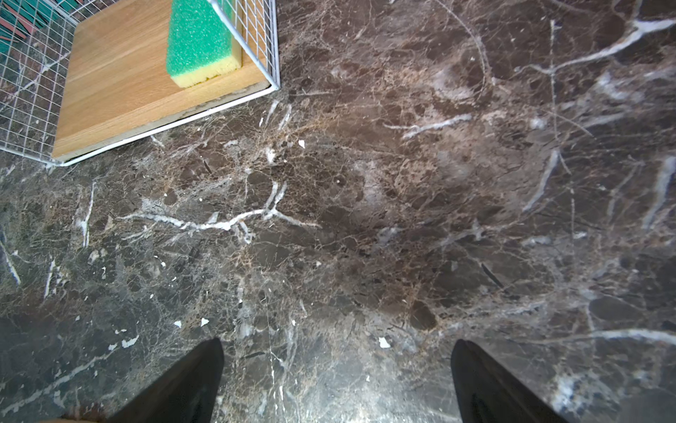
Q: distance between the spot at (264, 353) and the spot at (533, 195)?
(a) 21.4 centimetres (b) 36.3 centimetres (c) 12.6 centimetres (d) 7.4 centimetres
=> a
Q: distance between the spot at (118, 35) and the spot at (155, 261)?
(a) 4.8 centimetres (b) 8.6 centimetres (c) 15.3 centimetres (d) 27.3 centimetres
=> d
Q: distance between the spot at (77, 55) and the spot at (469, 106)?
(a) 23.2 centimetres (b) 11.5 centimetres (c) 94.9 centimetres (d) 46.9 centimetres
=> d
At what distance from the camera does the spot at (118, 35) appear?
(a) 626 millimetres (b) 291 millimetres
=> b
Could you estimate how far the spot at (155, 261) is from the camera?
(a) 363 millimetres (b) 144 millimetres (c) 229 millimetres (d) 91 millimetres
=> c
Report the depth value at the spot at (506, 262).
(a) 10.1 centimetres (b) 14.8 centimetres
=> b
